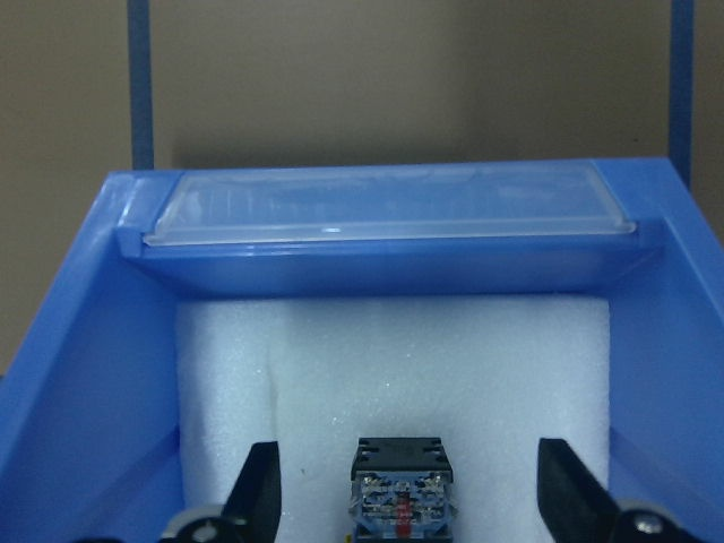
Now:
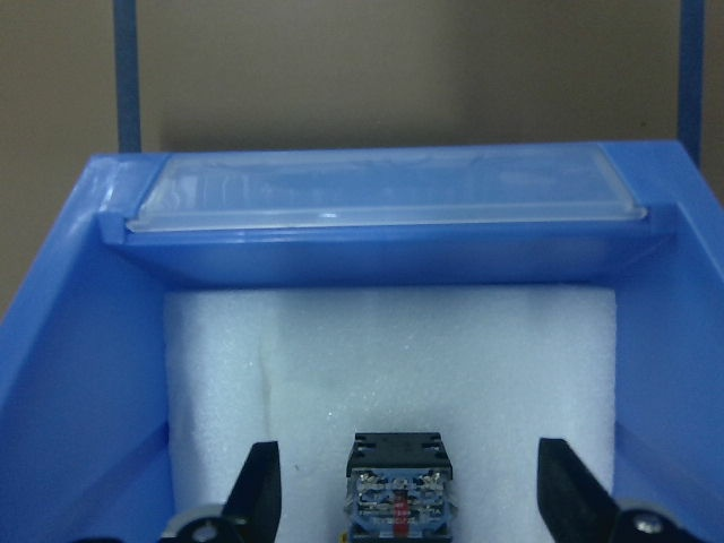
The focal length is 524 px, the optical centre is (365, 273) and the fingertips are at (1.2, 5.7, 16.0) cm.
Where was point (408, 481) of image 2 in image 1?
[410, 483]
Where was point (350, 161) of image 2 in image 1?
[354, 177]
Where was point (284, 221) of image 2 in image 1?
[292, 235]
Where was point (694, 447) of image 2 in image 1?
[682, 451]
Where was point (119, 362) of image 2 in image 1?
[134, 369]
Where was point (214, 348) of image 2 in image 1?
[223, 356]
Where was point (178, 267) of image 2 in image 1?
[190, 279]
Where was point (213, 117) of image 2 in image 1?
[222, 133]
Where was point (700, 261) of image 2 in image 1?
[686, 274]
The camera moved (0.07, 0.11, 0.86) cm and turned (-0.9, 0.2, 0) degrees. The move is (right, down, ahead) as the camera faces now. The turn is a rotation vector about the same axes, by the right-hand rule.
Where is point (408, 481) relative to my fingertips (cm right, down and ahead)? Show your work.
In image 1: (410, 483)
Lens distortion: small
With the camera's turn undone = (410, 483) rotated by (0.9, -0.2, 0) degrees = (408, 473)
Shift in y = 473 − 481 = -8 px, too small to triangulate
Estimated depth ≈ 17.3 cm
Right of the camera = (x − centre x) × depth / focal length = (408 − 365) × 17.3 / 524 = 1.4 cm
Down from the camera = (y − centre y) × depth / focal length = (481 − 273) × 17.3 / 524 = 6.9 cm
From the fingertips = (right, down, depth) − fingertips = (1.4, 6.9, 17.3) − (1.2, 5.7, 16.0) = (0.2, 1.2, 1.3) cm
Would closing now pinch that exact spot? maybe
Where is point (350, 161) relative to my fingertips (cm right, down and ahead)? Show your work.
In image 1: (354, 177)
Lens distortion: small
With the camera's turn undone = (354, 177) rotated by (0.9, -0.2, 0) degrees = (352, 168)
Shift in y = 168 − 161 = 7 px, too small to triangulate
Estimated depth ≈ 17.7 cm
Right of the camera = (x − centre x) × depth / focal length = (350 − 365) × 17.7 / 524 = -0.5 cm
Down from the camera = (y − centre y) × depth / focal length = (161 − 273) × 17.7 / 524 = -3.8 cm
From the fingertips = (right, down, depth) − fingertips = (-0.5, -3.8, 17.7) − (1.2, 5.7, 16.0) = (-1.7, -9.5, 1.7) cm
Would closing now pinch that exact spot? no
